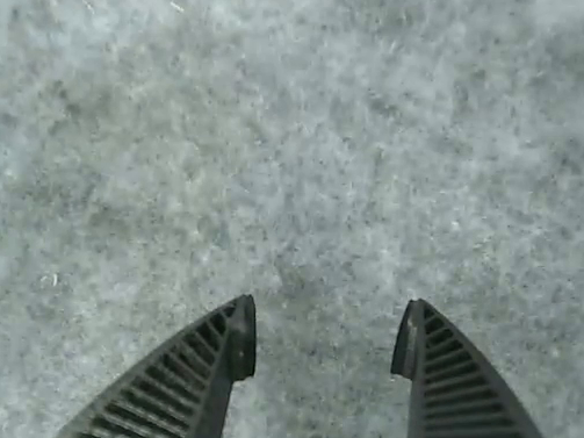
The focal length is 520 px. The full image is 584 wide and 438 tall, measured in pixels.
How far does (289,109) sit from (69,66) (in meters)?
0.061

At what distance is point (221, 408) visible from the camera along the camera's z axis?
104 millimetres

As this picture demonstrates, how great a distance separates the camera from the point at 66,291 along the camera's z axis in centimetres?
13.7

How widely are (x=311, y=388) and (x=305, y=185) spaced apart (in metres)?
0.053

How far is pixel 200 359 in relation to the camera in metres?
0.104

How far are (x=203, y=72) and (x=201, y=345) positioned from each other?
7.5cm

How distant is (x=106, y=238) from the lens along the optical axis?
13.9 cm

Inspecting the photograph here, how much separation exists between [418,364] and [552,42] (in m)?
0.097

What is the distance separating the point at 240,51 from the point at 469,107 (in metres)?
0.064

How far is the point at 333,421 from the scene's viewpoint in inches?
5.20

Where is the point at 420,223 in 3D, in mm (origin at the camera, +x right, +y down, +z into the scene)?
(34, 1, 138)

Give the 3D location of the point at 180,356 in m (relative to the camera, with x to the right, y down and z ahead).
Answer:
(-0.022, 0.028, 0.105)

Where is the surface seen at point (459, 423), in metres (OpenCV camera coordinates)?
(0.029, 0.036, 0.091)

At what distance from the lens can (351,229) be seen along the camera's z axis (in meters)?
0.138

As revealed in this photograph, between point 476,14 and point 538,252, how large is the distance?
0.066 m

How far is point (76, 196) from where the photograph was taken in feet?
0.460

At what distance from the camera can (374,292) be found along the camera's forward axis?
136 millimetres

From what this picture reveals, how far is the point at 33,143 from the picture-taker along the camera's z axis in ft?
0.465
